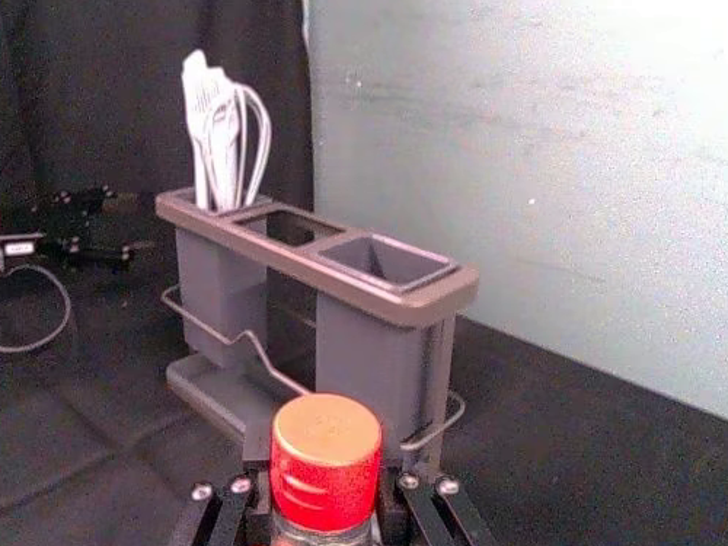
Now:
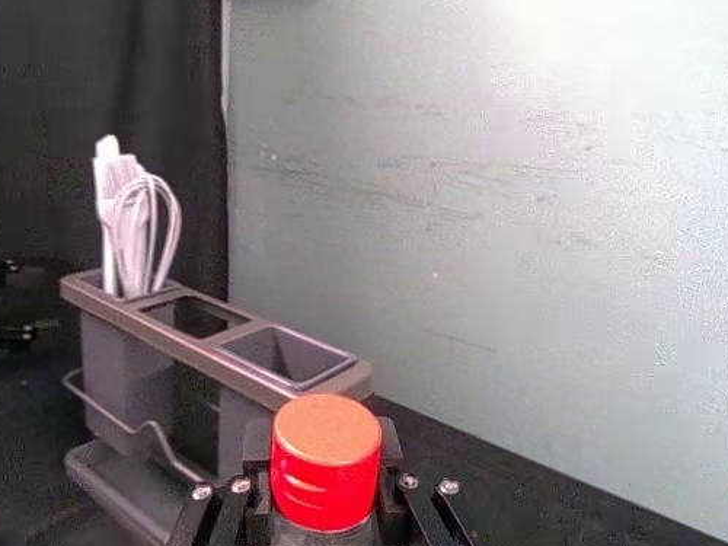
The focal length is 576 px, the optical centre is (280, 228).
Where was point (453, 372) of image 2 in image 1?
[550, 302]
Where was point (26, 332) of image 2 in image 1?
[125, 253]
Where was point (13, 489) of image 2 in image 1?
[121, 395]
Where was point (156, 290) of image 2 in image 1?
[248, 204]
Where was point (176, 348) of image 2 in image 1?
[272, 257]
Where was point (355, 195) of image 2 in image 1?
[446, 119]
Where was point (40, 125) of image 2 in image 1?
[126, 59]
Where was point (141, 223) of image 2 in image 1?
[232, 138]
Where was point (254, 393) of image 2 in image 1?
[353, 298]
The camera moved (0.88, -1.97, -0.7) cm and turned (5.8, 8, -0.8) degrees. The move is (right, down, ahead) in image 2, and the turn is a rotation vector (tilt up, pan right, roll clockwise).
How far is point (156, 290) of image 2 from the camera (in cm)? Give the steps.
Match in image 1: (248, 204)
Lens distortion: small
Corrected for the turn = (248, 204) rotated by (-5.8, -8, 0.8) degrees = (166, 262)
Parallax in y = 262 - 290 = -28 px
Pixels from centre = 262 - 228 = 34 px
Depth = (focal length * move down - pixels from centre * move ahead) / parallax = (576 * (-1.97) - 34 * (-0.7)) / (-28) = (-1134.72 - (-23.8)) / (-28) = -1110.92 / (-28) = 39.7 cm
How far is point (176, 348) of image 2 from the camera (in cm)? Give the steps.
Match in image 1: (272, 257)
Lens distortion: small
Corrected for the turn = (272, 257) rotated by (-5.8, -8, 0.8) degrees = (189, 316)
Parallax in y = 316 - 348 = -32 px
Pixels from centre = 316 - 228 = 88 px
Depth = (focal length * move down - pixels from centre * move ahead) / parallax = (576 * (-1.97) - 88 * (-0.7)) / (-32) = (-1134.72 - (-61.6)) / (-32) = -1073.12 / (-32) = 33.5 cm
